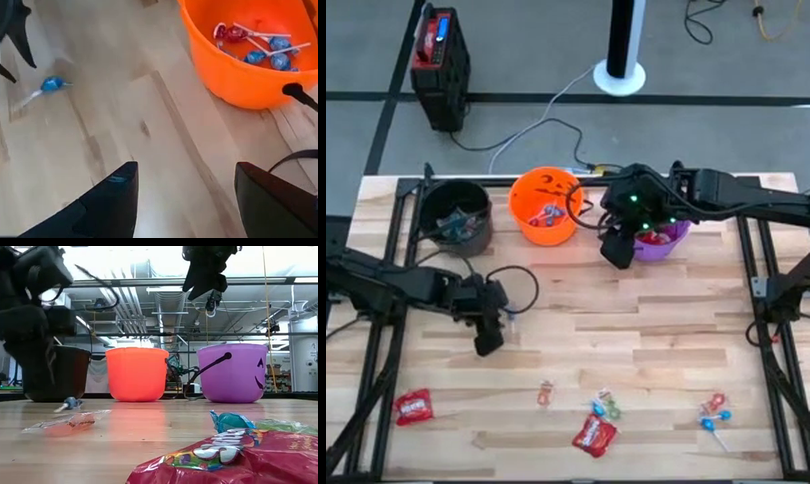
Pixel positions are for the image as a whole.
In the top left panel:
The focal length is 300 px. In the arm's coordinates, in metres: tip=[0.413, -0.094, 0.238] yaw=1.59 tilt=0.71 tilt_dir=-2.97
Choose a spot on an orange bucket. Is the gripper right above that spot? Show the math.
Orange bucket: pixel (285, 39)
Where the gripper would land: (202, 213)
Gap right in the picture ≈ 0.112 m
Gap up in the picture ≈ 0.209 m
Picture right, in the arm's axes = (cos(yaw), sin(yaw)) = (cos(1.59), sin(1.59)) = (-0.019, 1.000)
Picture up, in the arm's axes = (-sin(yaw), cos(yaw)) = (-1.000, -0.019)
Move = gap right · picture right + gap up · picture up = 0.112 · (-0.019, 1.000) + 0.209 · (-1.000, -0.019) = (-0.211, 0.108) m
Target = tip + move = (0.413, -0.094) + (-0.211, 0.108) = (0.202, 0.014) m
Distance to move = √((-0.211)² + 0.108²) = 0.237 m
Lined up (within 0.02 m)? 0.237 ≥ 0.02, so no
